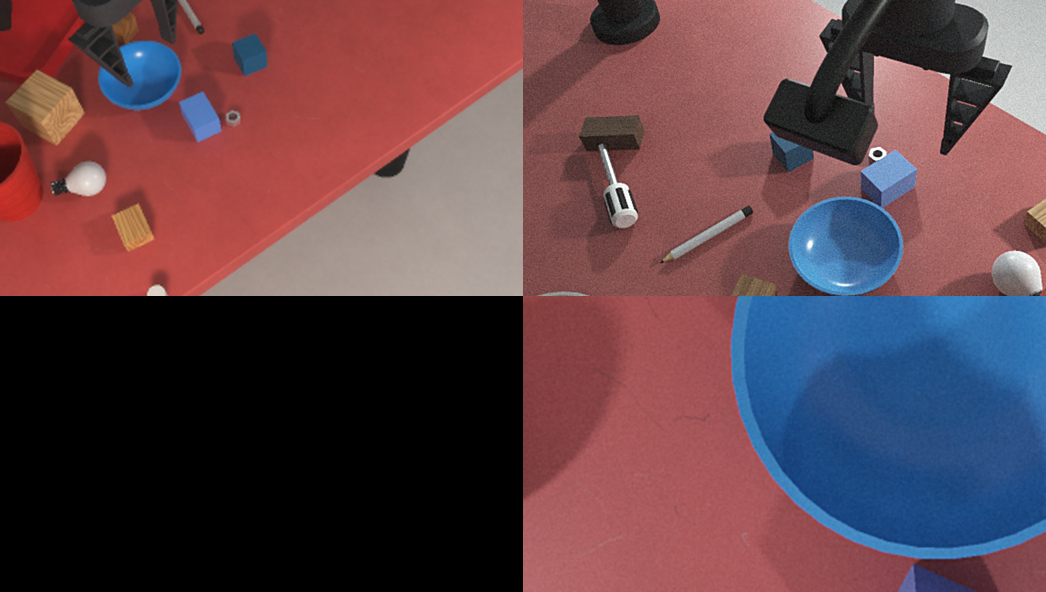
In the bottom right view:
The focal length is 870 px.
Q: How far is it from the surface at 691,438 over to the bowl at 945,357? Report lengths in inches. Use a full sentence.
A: The 3D distance between the surface at 691,438 and the bowl at 945,357 comes to 2.9 inches.
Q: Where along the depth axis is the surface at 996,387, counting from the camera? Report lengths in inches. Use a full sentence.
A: From the lens, the surface at 996,387 is about 8.9 inches away.
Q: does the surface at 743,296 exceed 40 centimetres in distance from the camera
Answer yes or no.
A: No.
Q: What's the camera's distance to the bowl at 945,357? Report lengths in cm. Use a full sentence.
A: The depth of the bowl at 945,357 is 22.6 centimetres.
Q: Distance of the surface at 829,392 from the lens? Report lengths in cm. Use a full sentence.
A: The z-distance from the camera to the surface at 829,392 is 22.9 centimetres.
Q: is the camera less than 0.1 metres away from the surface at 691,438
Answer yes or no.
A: No.
